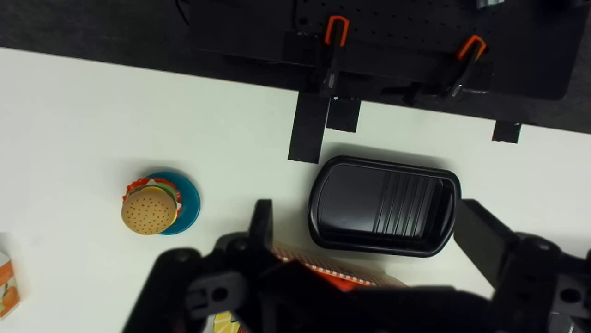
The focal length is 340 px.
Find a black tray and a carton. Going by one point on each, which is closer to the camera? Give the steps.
Black tray: at (350, 199), depth: about 56.1 cm
Carton: at (8, 287), depth: about 49.4 cm
Depths: 49.4 < 56.1
Answer: carton
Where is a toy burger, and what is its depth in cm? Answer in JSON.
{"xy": [148, 210], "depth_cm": 45.1}
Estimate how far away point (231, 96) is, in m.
0.50
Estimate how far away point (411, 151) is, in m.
0.56
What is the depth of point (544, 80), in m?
0.55
